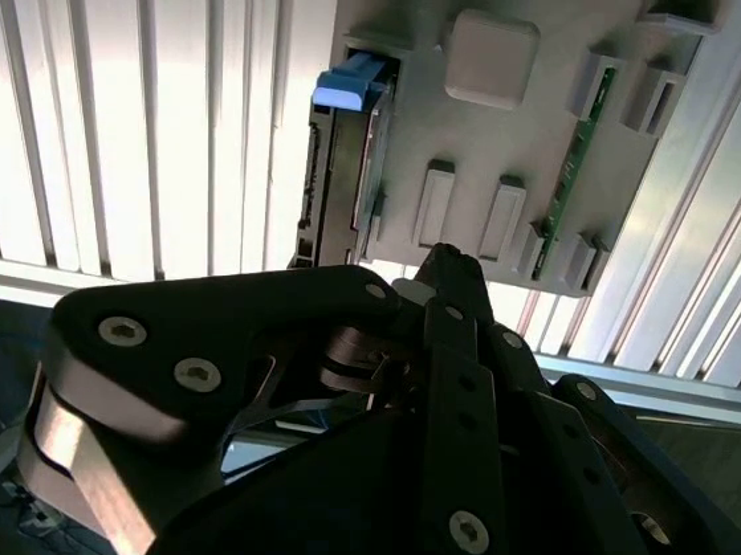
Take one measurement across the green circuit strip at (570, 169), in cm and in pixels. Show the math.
Real size ≈ 13.1 cm
Opposite edges: (531, 276), (607, 69)
Size in pixels = √((607 - 531)² + (276 - 69)²) = 221 px
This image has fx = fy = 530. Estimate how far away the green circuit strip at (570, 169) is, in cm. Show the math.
Depth = focal length × real size / size in pixels = 530 × 13.1 / 221 = 31.4 cm
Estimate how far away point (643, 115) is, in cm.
30.2
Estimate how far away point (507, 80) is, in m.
0.186
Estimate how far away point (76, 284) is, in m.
0.396
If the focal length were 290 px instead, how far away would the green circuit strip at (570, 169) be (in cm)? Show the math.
Depth = focal length × real size / size in pixels = 290 × 13.1 / 221 = 17.2 cm
